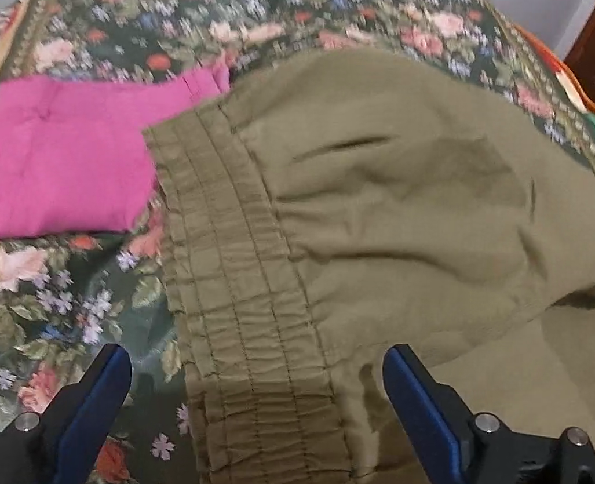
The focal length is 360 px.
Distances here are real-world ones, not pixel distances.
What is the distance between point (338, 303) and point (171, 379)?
0.269 feet

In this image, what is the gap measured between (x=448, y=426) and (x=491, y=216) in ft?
0.50

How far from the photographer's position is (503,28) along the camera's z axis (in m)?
0.39

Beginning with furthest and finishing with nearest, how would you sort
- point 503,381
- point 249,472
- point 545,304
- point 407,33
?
1. point 407,33
2. point 545,304
3. point 503,381
4. point 249,472

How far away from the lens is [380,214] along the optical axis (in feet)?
0.57

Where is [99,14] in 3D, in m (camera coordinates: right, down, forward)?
(-0.241, -0.297, 0.334)

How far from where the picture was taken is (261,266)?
15.2 centimetres

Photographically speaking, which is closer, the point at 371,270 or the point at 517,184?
the point at 371,270

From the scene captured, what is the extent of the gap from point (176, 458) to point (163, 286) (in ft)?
0.27

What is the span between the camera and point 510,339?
14.3 centimetres

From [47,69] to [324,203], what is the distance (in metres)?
0.35

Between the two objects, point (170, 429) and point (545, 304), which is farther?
point (545, 304)

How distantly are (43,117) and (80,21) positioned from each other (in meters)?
0.18

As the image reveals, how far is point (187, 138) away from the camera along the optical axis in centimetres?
19.0

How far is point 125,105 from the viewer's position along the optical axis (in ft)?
0.99

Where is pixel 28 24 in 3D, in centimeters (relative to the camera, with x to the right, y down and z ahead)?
(-36.2, -31.4, 31.9)

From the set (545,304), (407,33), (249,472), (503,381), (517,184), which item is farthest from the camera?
(407,33)

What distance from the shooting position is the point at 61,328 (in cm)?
21.7

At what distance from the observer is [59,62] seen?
0.29 meters

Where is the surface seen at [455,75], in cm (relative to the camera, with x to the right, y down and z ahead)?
(18.7, -19.1, 35.2)

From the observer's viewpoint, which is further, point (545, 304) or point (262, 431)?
point (545, 304)

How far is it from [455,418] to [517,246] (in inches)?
5.62

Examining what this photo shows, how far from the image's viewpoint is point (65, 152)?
0.25 m
